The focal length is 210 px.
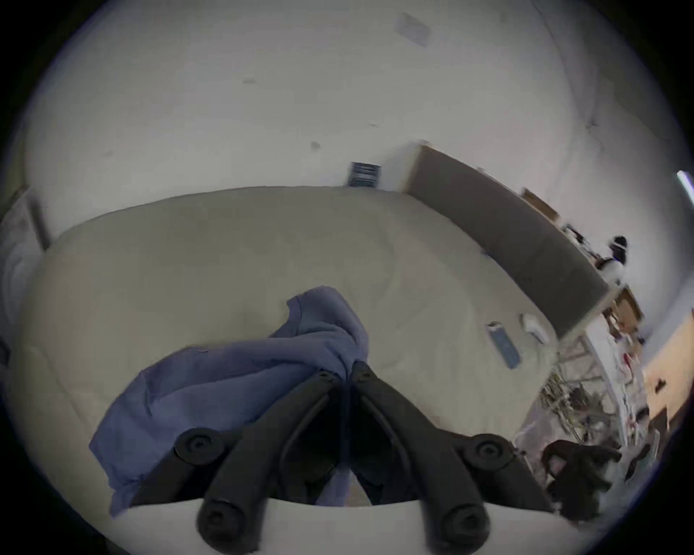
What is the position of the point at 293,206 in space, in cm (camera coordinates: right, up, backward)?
(-19.4, 25.8, -69.3)

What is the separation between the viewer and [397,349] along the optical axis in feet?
1.242

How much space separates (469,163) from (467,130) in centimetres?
30.7

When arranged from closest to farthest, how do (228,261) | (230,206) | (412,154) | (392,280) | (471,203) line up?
(228,261), (392,280), (230,206), (471,203), (412,154)

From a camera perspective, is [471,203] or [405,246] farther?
[471,203]

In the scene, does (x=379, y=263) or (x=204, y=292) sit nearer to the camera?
(x=204, y=292)

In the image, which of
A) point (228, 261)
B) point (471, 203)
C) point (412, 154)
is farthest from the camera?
point (412, 154)

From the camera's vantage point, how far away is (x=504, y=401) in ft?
1.077

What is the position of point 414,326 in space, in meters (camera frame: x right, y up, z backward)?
(0.147, -0.105, -0.428)

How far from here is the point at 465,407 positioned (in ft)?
1.022

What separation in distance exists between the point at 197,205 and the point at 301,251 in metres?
0.473

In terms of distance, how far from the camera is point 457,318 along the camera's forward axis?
1.552ft

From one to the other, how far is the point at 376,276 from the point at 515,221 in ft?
2.059

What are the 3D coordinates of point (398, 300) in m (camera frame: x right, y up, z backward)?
(0.119, -0.051, -0.471)

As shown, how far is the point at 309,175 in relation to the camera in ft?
2.998

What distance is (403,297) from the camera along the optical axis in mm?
484

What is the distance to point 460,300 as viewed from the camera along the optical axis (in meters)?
0.523

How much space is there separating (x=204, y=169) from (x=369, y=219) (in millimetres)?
732

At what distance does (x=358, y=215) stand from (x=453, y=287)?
1.372 feet

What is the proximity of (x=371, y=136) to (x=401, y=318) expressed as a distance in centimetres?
93.9

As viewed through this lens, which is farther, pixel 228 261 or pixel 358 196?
pixel 358 196

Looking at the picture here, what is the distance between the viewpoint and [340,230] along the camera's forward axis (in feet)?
2.061

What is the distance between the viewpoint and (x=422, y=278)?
551mm
